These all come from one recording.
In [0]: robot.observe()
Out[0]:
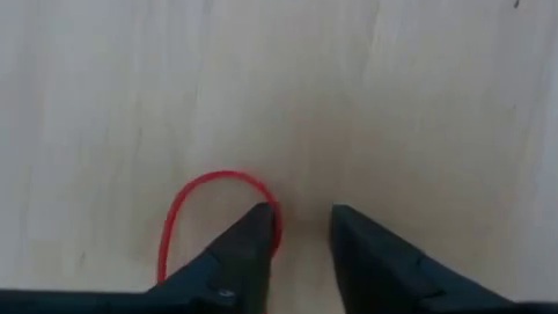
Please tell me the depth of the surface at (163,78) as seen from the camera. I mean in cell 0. Around 0.099 metres.
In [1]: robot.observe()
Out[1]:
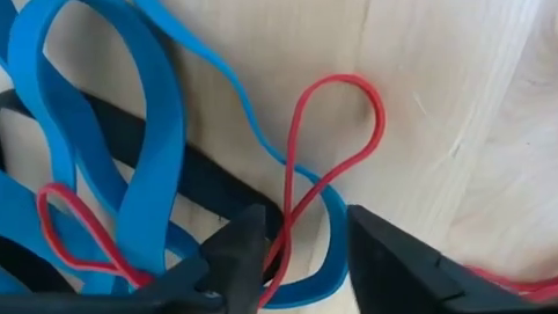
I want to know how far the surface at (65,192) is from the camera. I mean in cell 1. Around 0.101 metres.
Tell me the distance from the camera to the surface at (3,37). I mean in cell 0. Around 0.099 metres.
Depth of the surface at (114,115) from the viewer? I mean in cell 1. Around 0.113 metres.
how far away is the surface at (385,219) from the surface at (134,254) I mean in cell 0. Around 0.070 metres.
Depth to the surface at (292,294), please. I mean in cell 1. Around 0.130 metres.
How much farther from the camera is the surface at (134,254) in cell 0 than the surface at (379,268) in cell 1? 0.026 metres.
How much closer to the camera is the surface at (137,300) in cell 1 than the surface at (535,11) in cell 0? 0.061 metres.
